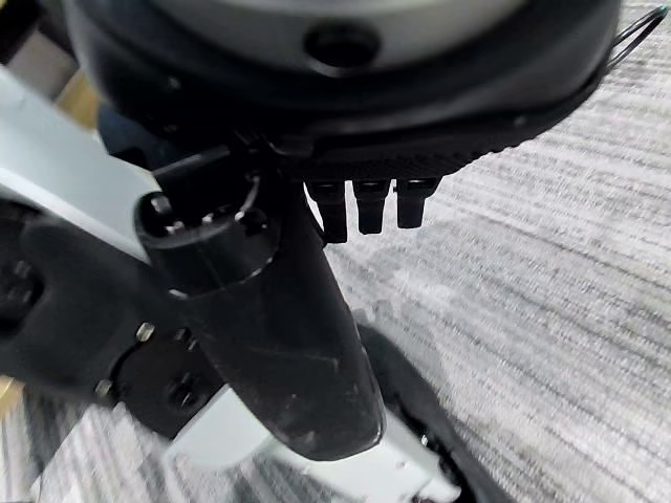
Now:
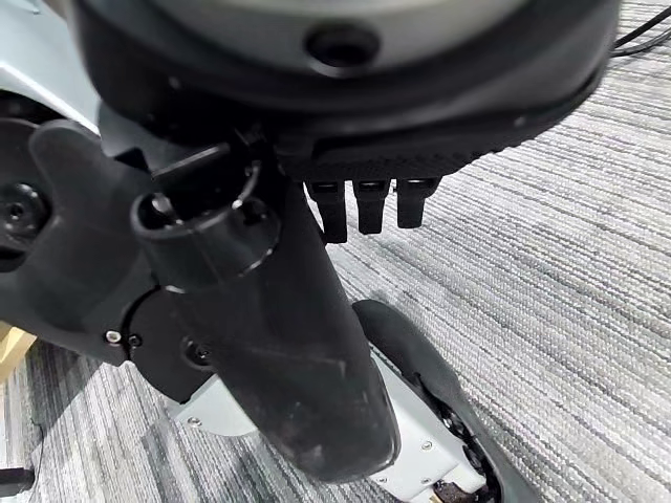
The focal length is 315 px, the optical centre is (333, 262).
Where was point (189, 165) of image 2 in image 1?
on the gripper
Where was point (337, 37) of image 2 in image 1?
on the gripper
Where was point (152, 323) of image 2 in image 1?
[139, 378]
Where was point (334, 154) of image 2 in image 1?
on the gripper
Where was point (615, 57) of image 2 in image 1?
hidden
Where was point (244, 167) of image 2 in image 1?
on the gripper
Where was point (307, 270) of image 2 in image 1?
on the gripper
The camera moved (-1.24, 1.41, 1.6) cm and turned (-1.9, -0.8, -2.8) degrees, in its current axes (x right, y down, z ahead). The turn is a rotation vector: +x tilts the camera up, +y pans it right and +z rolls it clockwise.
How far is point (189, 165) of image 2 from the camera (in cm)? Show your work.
Same point in image 1: it moves with the camera, so can't triangulate
Estimated depth ~ 5.6 cm
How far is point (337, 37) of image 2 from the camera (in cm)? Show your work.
Same point in image 1: it moves with the camera, so can't triangulate
Estimated depth ~ 4.2 cm
